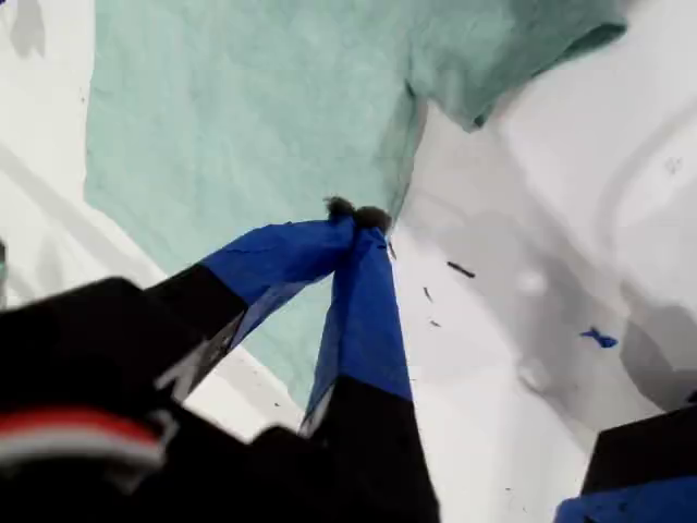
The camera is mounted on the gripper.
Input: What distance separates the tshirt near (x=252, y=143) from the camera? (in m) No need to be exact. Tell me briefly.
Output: Depth: 0.33 metres.
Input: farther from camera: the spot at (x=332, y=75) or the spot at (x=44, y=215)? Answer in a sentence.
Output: It's the spot at (x=44, y=215).
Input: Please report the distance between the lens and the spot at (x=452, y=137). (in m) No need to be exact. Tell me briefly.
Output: About 0.26 metres.
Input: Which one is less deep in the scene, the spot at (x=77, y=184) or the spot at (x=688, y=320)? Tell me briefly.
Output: Closer: the spot at (x=688, y=320)
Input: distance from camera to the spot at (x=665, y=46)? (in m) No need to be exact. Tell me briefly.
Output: Roughly 0.21 metres from the viewpoint.
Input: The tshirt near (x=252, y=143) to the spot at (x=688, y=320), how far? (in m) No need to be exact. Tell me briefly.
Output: Close to 0.25 metres.
